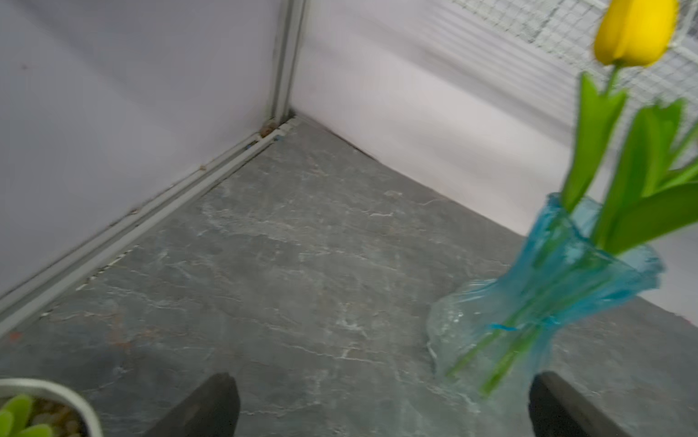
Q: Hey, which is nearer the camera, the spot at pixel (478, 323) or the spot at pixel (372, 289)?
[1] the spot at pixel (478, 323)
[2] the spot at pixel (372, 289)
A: 1
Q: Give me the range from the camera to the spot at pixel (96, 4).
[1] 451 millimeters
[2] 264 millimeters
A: 2
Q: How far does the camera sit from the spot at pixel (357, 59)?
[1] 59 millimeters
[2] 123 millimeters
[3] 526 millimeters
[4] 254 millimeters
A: 3
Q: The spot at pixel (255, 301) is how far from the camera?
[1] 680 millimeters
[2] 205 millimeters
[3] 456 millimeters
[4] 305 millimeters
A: 4
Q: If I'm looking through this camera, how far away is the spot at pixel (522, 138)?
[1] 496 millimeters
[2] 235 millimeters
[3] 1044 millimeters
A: 1
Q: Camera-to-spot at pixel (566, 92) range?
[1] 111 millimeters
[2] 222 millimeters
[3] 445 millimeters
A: 3
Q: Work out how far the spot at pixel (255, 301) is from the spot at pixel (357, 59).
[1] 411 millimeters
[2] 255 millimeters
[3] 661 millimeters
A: 1
